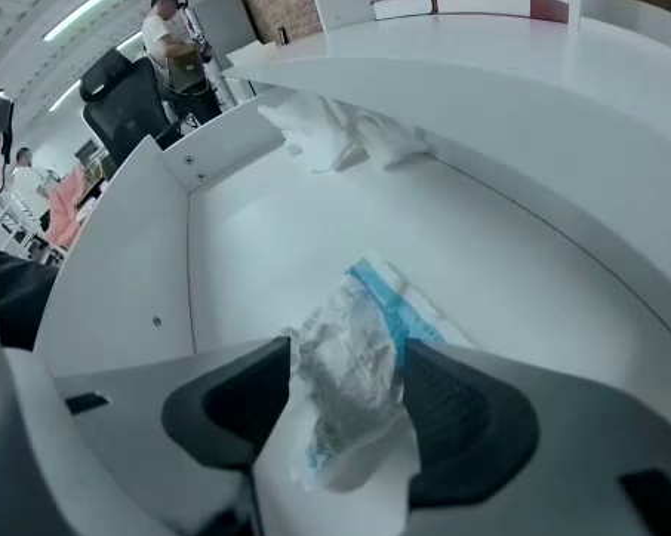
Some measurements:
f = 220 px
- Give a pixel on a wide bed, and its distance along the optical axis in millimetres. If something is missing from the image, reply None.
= None
- For this image, determine the depth of the surface at (345,227). (in millimetres)
= 186
